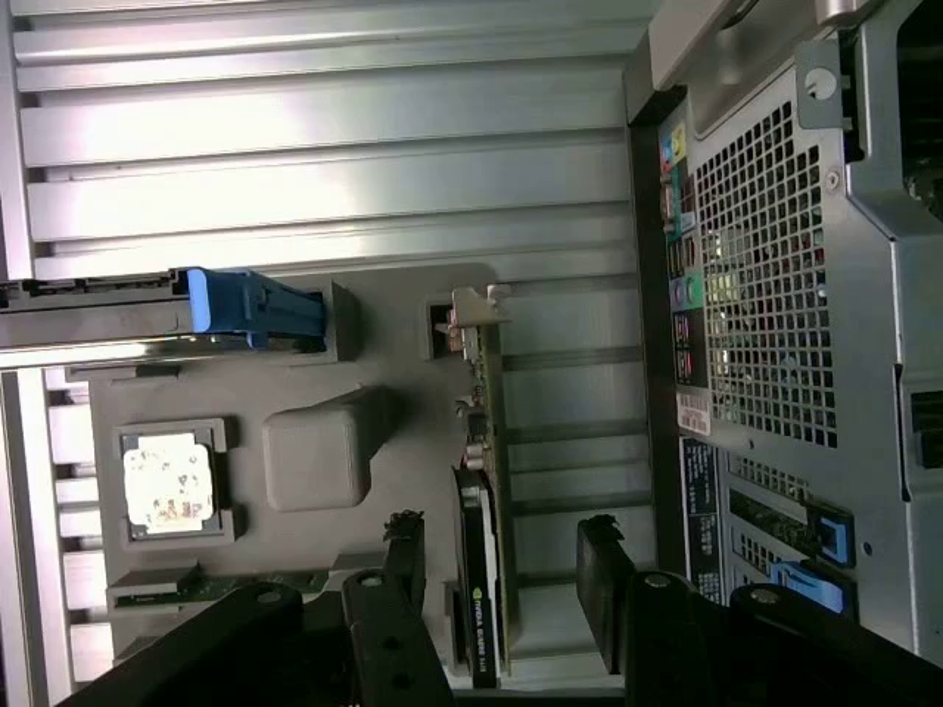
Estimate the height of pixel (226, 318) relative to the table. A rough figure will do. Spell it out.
one hundred sixty millimetres

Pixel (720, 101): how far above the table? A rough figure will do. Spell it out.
seventy-five millimetres

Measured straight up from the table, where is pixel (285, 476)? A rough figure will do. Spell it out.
one hundred forty-seven millimetres

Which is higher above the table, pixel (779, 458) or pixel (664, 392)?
pixel (779, 458)

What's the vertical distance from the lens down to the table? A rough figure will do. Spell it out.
three hundred eleven millimetres

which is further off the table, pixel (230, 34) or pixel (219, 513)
pixel (219, 513)

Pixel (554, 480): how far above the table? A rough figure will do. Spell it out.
zero millimetres

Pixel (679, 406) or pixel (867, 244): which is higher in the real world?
pixel (867, 244)

